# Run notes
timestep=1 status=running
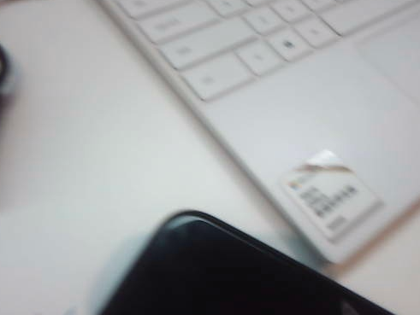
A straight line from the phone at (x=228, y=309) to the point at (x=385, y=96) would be 126 mm long.
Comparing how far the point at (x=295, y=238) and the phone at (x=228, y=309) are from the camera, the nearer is the phone at (x=228, y=309).
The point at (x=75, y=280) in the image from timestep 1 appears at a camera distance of 130 mm.
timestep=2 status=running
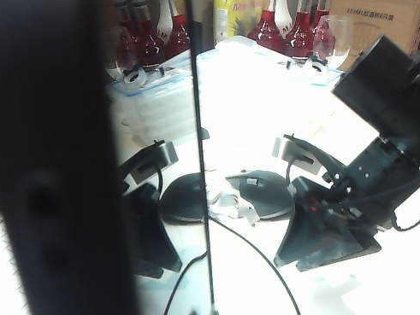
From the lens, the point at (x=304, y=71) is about 735 mm away.
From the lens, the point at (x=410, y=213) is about 550 mm away.
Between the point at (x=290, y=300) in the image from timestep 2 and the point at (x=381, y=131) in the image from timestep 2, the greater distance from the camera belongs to the point at (x=290, y=300) in the image from timestep 2.
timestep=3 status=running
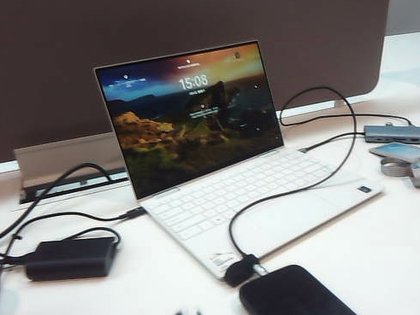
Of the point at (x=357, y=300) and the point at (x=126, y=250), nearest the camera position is the point at (x=357, y=300).
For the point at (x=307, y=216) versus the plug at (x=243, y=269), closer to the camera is the plug at (x=243, y=269).
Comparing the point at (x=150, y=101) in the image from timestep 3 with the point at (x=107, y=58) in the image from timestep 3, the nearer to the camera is the point at (x=150, y=101) in the image from timestep 3.
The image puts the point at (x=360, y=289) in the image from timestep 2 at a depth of 420 mm.
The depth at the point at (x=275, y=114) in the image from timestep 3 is 704 mm.
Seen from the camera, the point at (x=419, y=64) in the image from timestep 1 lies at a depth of 199 mm.
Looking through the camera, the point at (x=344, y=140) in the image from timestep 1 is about 166 mm away.
